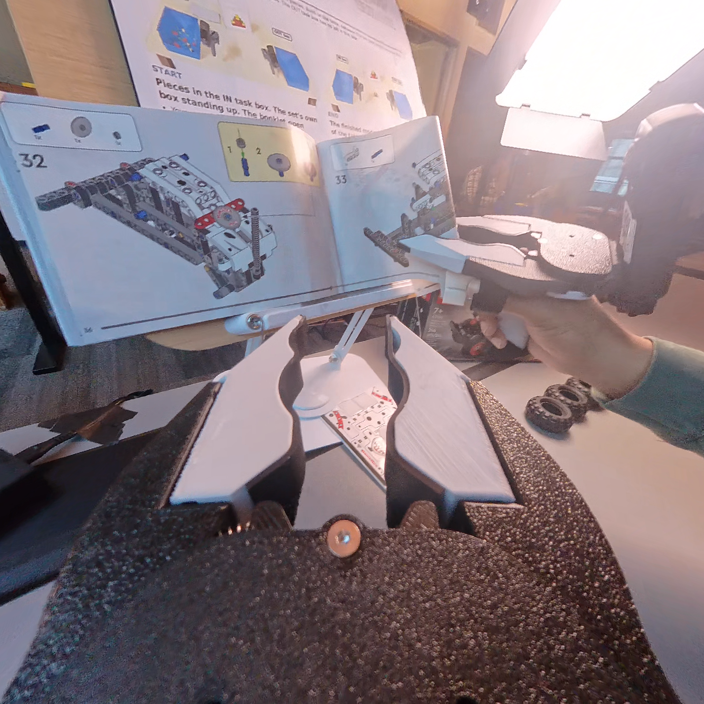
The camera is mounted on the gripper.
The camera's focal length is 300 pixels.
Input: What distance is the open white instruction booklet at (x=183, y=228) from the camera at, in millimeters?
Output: 189mm.
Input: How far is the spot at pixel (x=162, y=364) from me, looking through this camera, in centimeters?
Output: 148.6cm.
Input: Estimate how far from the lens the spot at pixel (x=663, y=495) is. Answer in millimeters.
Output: 332mm.
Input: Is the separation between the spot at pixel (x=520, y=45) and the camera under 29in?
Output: Yes.
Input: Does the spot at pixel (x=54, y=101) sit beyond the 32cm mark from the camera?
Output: No.
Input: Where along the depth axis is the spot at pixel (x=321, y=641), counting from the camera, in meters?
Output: 0.041m.
